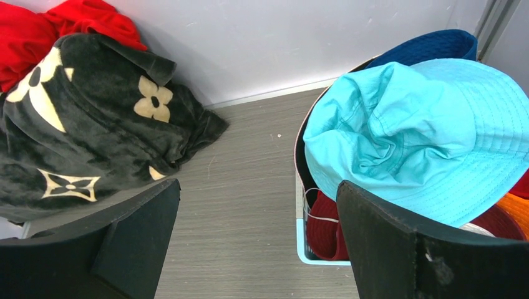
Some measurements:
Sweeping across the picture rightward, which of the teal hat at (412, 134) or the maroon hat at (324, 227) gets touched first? the maroon hat
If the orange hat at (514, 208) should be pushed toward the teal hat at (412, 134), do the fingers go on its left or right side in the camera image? right
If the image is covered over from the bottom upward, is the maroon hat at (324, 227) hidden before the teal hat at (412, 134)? yes
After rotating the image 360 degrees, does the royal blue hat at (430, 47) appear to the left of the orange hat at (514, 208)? yes
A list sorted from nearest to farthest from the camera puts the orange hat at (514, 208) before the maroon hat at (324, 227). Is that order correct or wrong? correct
